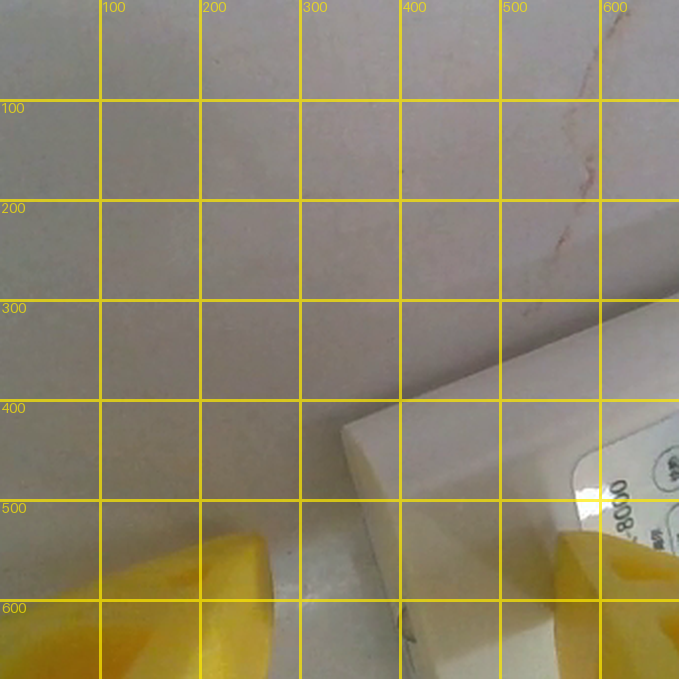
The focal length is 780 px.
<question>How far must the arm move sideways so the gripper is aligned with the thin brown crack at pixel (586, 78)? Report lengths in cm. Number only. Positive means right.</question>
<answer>2.3</answer>
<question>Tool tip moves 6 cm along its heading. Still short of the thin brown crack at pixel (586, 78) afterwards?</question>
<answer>no</answer>
